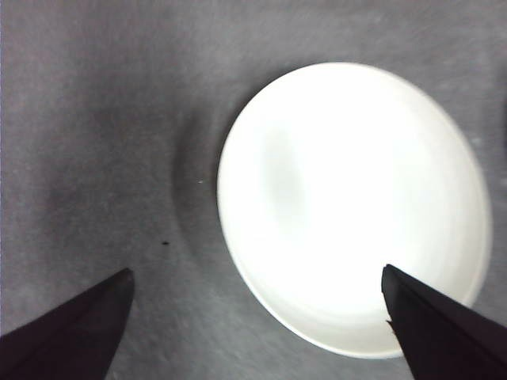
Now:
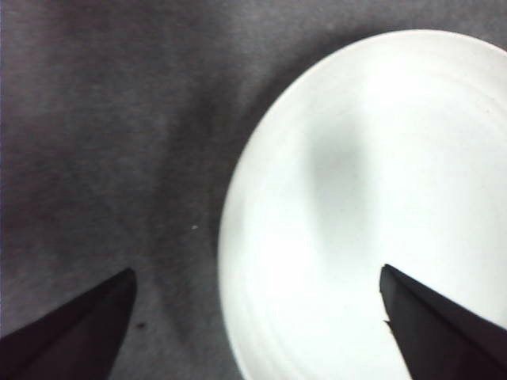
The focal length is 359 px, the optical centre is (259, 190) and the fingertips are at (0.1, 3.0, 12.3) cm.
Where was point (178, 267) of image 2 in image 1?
[190, 206]
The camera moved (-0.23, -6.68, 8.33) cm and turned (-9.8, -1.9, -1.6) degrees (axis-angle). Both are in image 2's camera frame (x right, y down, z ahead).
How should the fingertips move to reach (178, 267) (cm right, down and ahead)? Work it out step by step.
Same point in image 1: (190, 206)
Lens distortion: small
With the camera's turn undone = (190, 206) rotated by (9.8, 1.9, 1.6) degrees = (202, 143)
Disparity in y = 143 - 267 = -124 px
Pixels from centre = 143 - 190 = -47 px
Depth = (focal length · move down - pixels from centre · move ahead) / disparity = (359 · (-6.68) - (-47) · 8.33) / (-124) = (-2398.12 - (-391.51)) / (-124) = -2006.61 / (-124) = 16.2 cm
Right of the camera = (x - centre x) · depth / focal length = (178 - 259) · 16.2 / 359 = -3.7 cm
Down from the camera = (y - centre y) · depth / focal length = (267 - 190) · 16.2 / 359 = 3.5 cm
Offset = (right, down, depth) - fingertips = (-3.7, 3.5, 16.2) - (0.1, 3.0, 12.3) = (-3.8, 0.5, 3.9) cm
Between the fingers? no
